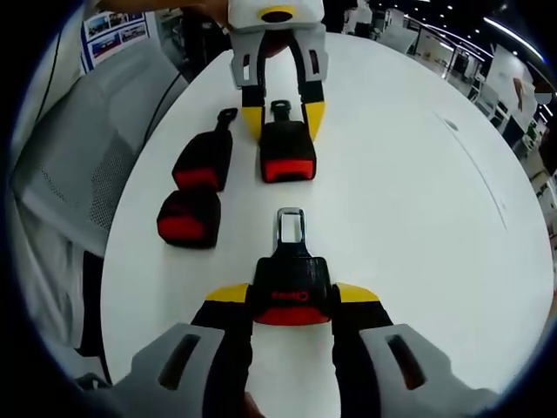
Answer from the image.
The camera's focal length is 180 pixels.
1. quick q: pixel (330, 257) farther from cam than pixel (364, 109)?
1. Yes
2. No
2
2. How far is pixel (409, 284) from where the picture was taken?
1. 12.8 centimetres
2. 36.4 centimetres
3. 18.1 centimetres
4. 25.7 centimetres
1
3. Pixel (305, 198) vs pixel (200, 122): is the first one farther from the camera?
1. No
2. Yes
1
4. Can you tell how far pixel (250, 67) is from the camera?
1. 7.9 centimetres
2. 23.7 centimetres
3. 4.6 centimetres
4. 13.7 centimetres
4
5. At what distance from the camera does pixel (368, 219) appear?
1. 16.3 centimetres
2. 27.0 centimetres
1
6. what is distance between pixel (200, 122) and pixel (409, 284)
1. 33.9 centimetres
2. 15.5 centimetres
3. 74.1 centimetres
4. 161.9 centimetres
1
